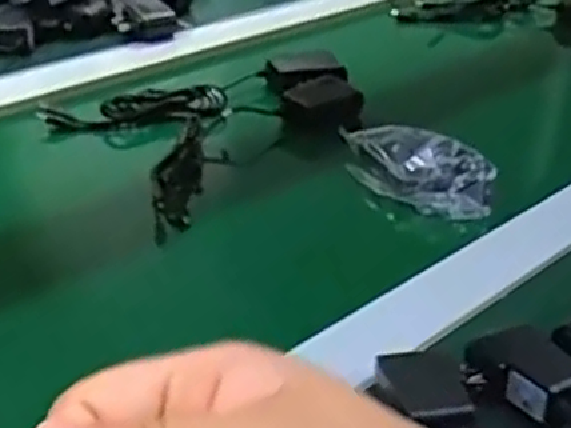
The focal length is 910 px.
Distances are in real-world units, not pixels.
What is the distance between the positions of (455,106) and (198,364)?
110.6cm

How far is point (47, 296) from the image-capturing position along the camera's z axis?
0.88m

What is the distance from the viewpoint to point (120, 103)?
2.742 feet

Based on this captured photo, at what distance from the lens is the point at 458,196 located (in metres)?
0.72

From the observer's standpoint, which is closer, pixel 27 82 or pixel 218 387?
pixel 218 387

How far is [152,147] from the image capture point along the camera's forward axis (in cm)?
84.9

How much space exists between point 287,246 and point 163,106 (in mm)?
184

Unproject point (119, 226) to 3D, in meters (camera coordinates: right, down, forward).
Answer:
(-0.155, 0.012, 0.872)

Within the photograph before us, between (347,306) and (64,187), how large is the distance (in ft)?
1.00

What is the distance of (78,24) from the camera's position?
3.191ft

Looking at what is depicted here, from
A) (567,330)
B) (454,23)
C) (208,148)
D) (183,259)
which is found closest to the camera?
(567,330)

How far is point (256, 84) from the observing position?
2.962 feet

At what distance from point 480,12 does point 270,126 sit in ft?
1.36

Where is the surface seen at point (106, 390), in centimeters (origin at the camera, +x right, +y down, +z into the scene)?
(-4.1, 4.0, 21.0)

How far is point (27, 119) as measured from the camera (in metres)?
0.82

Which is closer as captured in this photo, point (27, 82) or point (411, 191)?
point (411, 191)

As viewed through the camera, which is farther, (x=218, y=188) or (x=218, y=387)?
(x=218, y=188)

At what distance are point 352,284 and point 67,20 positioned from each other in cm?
40.2

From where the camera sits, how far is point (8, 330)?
2.881ft

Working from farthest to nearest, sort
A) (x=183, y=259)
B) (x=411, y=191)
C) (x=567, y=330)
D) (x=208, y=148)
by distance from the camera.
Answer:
(x=183, y=259) > (x=208, y=148) > (x=411, y=191) > (x=567, y=330)

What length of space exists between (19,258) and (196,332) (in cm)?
19.3

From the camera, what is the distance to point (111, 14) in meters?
0.97

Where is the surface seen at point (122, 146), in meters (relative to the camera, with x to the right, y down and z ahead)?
(-0.147, -0.061, 0.844)
